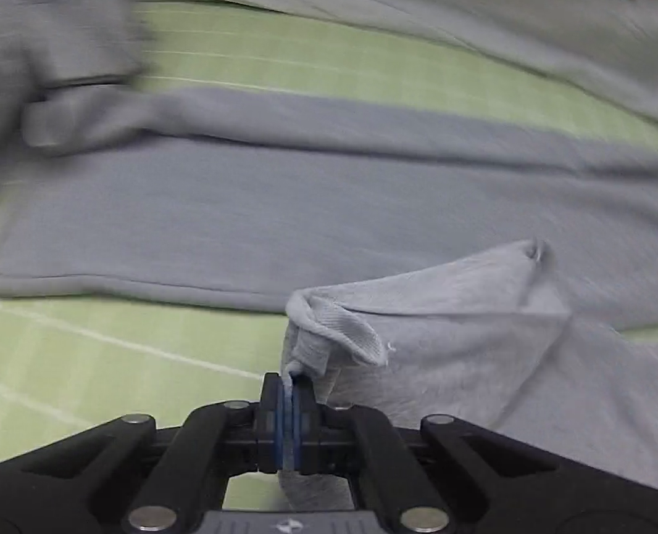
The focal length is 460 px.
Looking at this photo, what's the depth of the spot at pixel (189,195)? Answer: 0.258 meters
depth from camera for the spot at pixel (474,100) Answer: 0.356 meters
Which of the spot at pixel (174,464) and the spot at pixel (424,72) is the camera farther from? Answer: the spot at pixel (424,72)
